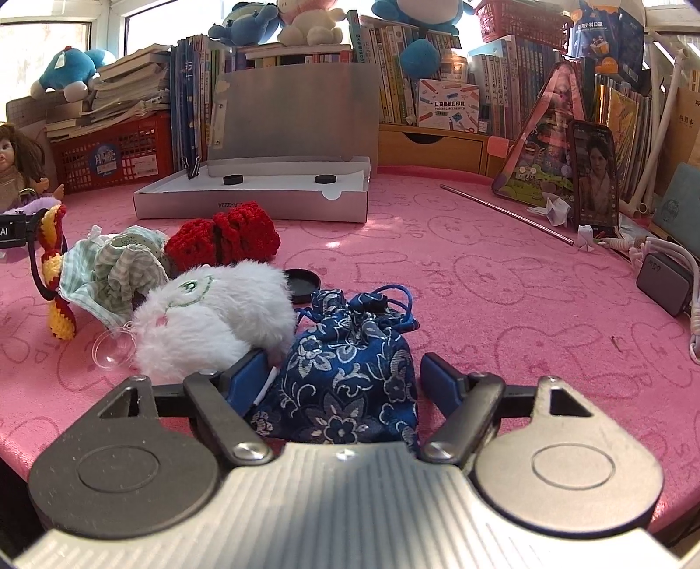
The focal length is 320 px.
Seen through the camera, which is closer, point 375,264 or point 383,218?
point 375,264

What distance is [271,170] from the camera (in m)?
0.537

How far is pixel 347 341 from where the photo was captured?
13.2cm

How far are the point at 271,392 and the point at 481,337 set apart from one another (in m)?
0.135

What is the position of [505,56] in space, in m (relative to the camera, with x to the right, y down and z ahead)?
(0.314, -0.437, 0.473)

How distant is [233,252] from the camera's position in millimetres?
233

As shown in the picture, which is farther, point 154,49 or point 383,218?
point 154,49

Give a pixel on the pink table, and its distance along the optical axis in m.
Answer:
(481, 280), 0.251 m

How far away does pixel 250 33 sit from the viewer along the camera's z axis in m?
0.509

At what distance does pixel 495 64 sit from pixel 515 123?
0.422ft

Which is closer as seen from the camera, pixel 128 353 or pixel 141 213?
pixel 128 353

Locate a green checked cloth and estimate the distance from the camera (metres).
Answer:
[114, 272], 0.165 metres

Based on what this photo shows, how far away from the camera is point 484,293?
0.235 meters

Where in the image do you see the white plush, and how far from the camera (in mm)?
[210, 315], 138 mm

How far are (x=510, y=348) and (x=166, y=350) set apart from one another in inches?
7.45

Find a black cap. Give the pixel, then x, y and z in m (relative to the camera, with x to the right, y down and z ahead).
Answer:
(302,280), at (-0.032, 0.002, 0.237)

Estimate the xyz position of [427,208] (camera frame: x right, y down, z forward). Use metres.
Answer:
(0.105, -0.091, 0.408)

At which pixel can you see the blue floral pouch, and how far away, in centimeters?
(350, 385), 11.1 centimeters

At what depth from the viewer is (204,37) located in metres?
0.465

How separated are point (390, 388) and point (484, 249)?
23.6cm

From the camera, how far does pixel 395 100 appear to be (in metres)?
0.583

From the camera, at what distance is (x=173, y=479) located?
0.043 m
